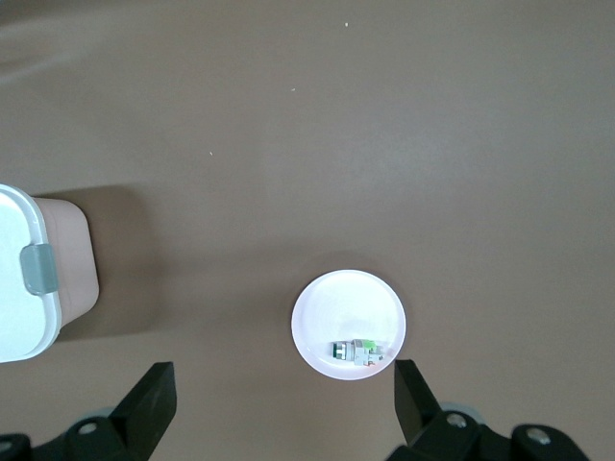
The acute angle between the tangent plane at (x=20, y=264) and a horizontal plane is 8°.
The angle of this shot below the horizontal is 84°.
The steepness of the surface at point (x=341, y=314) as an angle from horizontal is 1°.
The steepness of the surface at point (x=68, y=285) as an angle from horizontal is 79°.
